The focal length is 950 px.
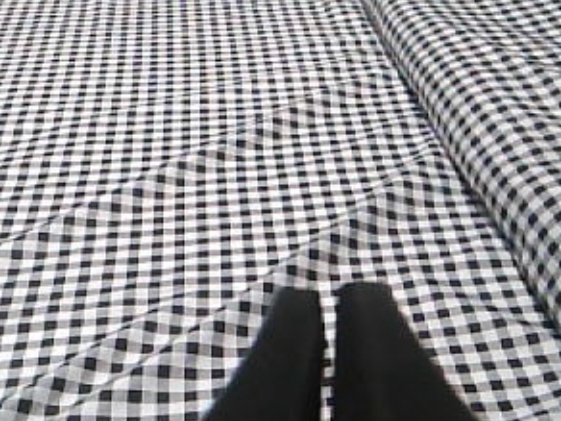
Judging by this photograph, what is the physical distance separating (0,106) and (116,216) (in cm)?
30.0

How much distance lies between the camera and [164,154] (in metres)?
1.029

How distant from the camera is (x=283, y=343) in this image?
0.102 metres

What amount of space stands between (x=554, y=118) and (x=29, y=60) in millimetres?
692

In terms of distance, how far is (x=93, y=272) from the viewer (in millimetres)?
868

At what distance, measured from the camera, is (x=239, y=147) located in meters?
1.037

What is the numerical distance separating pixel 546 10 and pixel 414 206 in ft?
1.202

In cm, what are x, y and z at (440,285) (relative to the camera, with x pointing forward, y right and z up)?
(83.0, 13.9, -6.5)

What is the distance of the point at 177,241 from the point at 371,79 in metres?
0.378

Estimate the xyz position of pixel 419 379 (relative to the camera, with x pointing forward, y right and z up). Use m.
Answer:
(0.095, 0.014, -0.017)

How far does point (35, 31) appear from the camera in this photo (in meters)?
1.333

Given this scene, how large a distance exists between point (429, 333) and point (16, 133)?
550 mm

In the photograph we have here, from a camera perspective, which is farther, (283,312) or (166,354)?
(166,354)

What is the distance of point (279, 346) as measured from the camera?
10.1 cm

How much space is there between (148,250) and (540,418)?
38.1 cm

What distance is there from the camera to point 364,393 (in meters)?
0.097

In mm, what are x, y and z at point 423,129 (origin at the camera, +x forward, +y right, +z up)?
(1048, 159, 89)

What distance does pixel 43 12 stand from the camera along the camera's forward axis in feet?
4.558

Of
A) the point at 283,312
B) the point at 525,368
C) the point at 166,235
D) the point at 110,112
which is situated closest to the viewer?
the point at 283,312

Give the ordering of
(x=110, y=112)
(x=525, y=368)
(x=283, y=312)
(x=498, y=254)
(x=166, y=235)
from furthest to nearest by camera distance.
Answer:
(x=110, y=112)
(x=166, y=235)
(x=498, y=254)
(x=525, y=368)
(x=283, y=312)

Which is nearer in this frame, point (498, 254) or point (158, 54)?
point (498, 254)

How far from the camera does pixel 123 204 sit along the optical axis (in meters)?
0.954

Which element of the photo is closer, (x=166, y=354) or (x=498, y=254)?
(x=166, y=354)
